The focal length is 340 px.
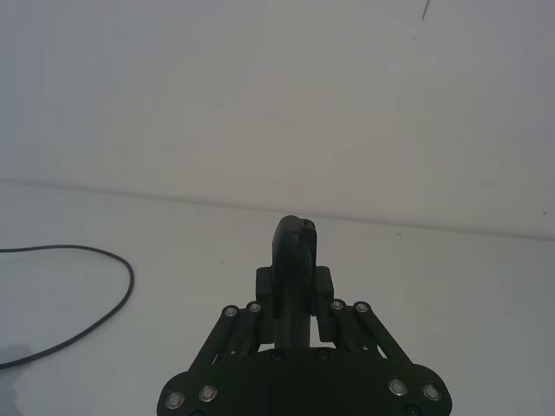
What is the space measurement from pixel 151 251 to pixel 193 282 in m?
0.09

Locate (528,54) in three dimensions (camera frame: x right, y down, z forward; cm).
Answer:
(30.9, -18.9, 41.4)

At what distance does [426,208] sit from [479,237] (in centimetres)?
8.4

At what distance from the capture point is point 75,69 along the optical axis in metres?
0.50

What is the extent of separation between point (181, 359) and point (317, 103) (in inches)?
14.09

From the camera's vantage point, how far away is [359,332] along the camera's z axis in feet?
0.44

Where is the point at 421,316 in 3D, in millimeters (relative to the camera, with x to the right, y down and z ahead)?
(147, 110, 344)

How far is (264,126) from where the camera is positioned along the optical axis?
0.50 metres

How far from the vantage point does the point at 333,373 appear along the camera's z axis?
0.10m

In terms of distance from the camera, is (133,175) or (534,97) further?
(133,175)

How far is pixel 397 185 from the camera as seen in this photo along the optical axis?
20.13 inches

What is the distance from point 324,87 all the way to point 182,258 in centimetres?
29.2

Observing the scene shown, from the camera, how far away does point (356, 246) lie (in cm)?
45.6

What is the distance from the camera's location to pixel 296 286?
0.494 feet

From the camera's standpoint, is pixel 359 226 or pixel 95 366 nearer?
pixel 95 366

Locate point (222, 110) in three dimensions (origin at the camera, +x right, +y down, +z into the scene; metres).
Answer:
(-0.077, -0.142, 0.494)

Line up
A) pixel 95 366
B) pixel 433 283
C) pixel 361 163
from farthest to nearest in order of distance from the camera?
pixel 361 163 > pixel 433 283 > pixel 95 366

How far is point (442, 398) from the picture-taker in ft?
0.31

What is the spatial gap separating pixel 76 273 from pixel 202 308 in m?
0.16

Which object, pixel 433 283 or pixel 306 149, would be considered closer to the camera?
pixel 433 283

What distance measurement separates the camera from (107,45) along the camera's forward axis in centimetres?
47.4

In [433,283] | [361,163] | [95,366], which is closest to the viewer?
[95,366]

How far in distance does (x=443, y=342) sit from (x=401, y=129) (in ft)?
0.94
